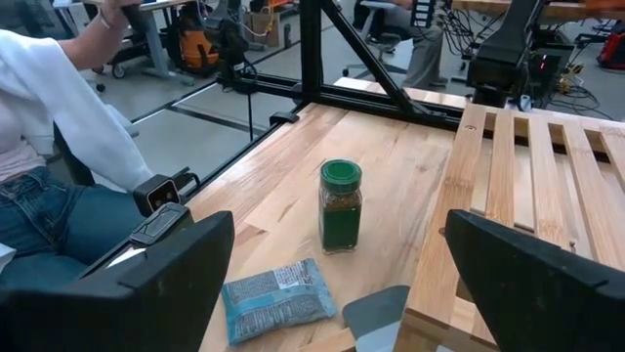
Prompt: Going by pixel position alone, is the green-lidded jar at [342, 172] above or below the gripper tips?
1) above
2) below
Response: 1

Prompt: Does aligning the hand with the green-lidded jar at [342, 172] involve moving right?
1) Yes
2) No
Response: 1

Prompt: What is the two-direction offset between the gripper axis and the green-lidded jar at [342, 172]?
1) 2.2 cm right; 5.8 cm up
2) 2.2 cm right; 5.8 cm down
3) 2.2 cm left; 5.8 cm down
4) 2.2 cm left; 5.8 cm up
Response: 2

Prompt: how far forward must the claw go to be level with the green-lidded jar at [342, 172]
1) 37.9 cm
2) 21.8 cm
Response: 2

